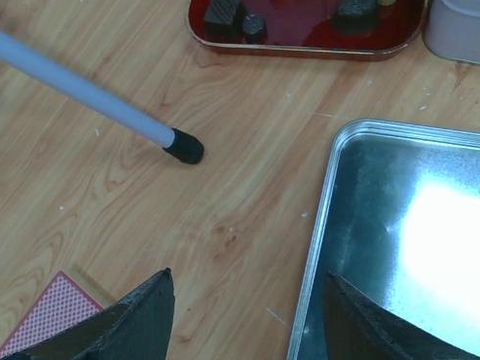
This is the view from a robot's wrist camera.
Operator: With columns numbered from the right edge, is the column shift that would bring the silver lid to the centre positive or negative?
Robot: positive
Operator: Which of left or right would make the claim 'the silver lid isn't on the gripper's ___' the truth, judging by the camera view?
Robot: left
